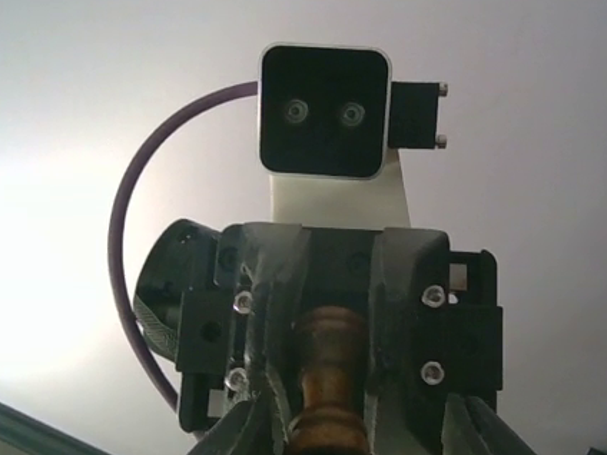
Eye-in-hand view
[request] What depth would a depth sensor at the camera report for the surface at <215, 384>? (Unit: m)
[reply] 0.183
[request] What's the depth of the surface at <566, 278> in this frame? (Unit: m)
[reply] 0.616
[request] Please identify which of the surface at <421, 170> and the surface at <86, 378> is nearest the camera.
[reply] surface at <421, 170>
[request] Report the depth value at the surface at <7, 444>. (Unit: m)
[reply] 0.819
